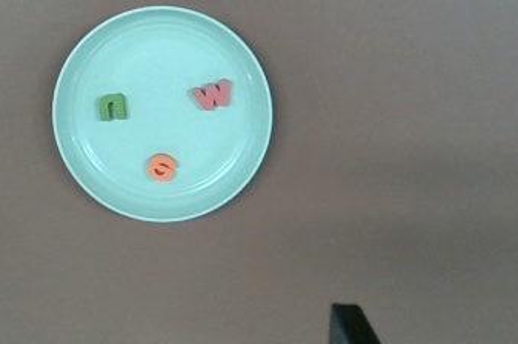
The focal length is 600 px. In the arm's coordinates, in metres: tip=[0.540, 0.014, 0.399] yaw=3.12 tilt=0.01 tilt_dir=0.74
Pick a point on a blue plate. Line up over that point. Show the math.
Blue plate: at (162, 109)
Where the gripper would land: (187, 111)
Offset right in the image: about -0.024 m
Offset up in the image: about 0.002 m
Image right, in the arm's axes = (cos(yaw), sin(yaw)) = (cos(3.12), sin(3.12)) = (-1.000, 0.022)
Image up, in the arm's axes = (-sin(yaw), cos(yaw)) = (-0.022, -1.000)
Move = offset right * image right + offset up * image up = -0.024 * (-1.000, 0.022) + 0.002 * (-0.022, -1.000) = (0.024, -0.003) m
Target = tip + move = (0.540, 0.014) + (0.024, -0.003) = (0.564, 0.011) m
Length of the move = sqrt(0.024^2 + (-0.003)^2) = 0.024 m
Lined up before the move (within 0.02 m)? 0.024 >= 0.02, so no
